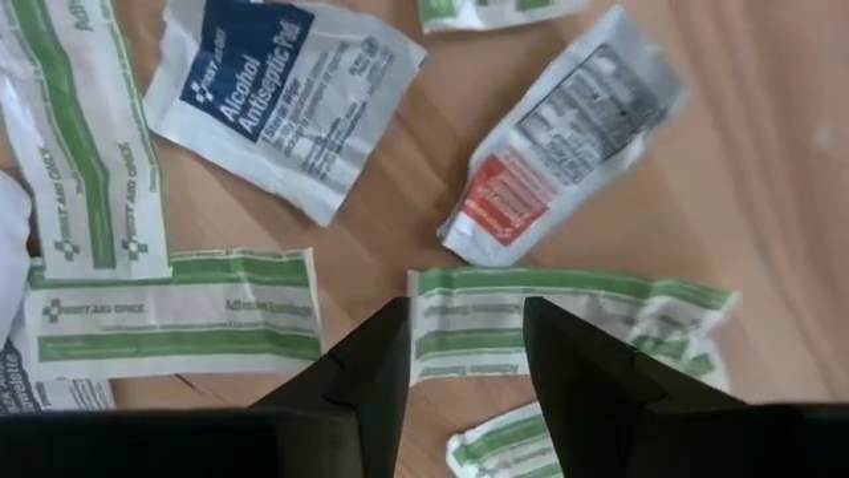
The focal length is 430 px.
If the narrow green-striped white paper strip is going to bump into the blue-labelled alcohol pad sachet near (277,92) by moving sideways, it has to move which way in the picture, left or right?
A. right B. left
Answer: B. left
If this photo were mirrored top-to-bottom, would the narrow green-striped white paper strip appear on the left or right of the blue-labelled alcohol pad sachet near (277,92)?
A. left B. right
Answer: B. right
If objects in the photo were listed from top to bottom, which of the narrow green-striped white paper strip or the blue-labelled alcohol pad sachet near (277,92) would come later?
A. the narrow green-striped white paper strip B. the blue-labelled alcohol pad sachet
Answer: A. the narrow green-striped white paper strip
